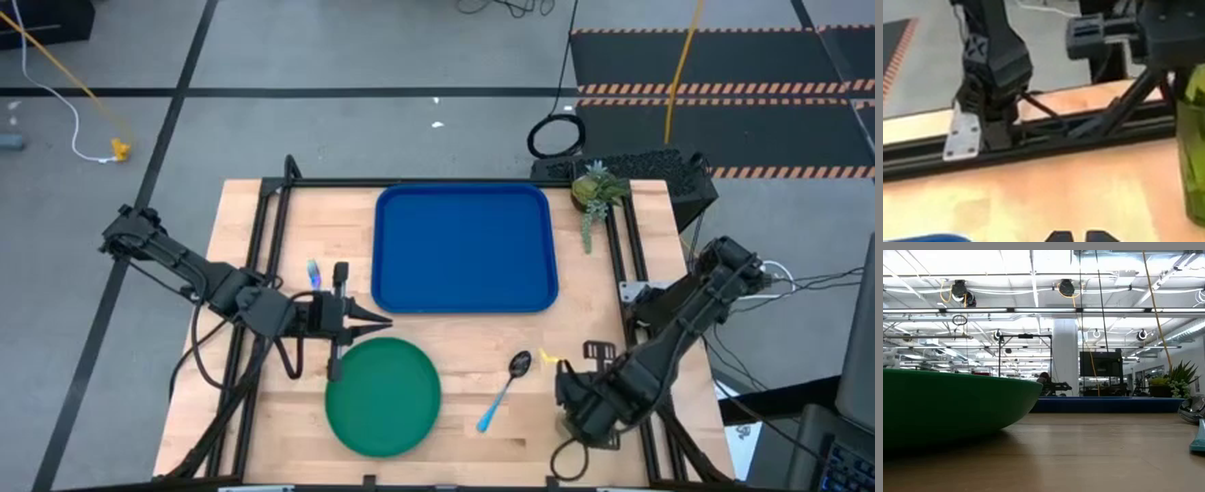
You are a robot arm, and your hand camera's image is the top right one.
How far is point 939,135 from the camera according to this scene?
76.6 cm

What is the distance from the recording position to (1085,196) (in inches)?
24.39

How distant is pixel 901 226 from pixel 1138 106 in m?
0.332

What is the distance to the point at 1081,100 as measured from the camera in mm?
805

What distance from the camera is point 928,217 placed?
0.635 metres

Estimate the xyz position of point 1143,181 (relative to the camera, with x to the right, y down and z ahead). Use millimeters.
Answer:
(119, 74, 622)

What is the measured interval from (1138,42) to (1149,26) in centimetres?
3.6

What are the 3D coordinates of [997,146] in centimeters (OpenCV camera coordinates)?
(-6.3, 3.6, 70.9)

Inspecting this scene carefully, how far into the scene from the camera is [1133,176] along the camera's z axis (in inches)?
24.96

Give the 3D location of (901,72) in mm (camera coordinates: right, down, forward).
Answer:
(-838, -278, 3071)

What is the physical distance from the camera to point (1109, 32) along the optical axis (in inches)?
17.80

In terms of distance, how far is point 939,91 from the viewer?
2764 mm

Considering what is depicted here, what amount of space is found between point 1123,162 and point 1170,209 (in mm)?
104

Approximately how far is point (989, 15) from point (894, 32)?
3.208 m

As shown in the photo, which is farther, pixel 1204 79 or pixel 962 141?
pixel 962 141

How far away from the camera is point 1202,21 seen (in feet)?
1.297

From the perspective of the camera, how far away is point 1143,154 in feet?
2.190

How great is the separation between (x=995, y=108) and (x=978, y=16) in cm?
12.5

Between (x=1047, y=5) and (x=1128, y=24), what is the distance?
324.2 cm
